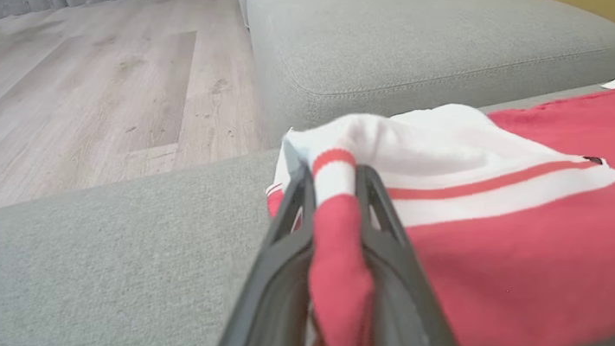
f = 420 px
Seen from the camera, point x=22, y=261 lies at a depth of 10.9 in.
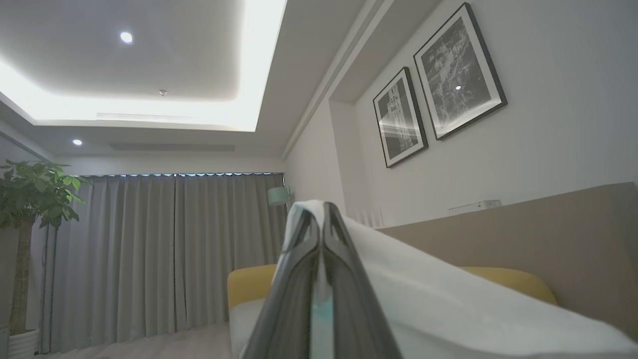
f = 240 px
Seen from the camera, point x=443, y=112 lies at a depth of 55.4 in.
